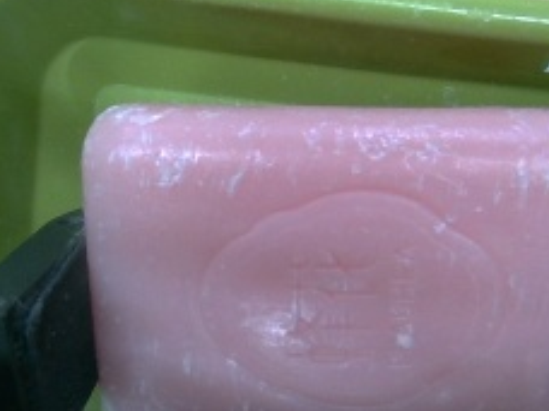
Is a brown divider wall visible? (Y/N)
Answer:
N
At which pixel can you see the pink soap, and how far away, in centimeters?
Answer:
352,275, 6.8 cm
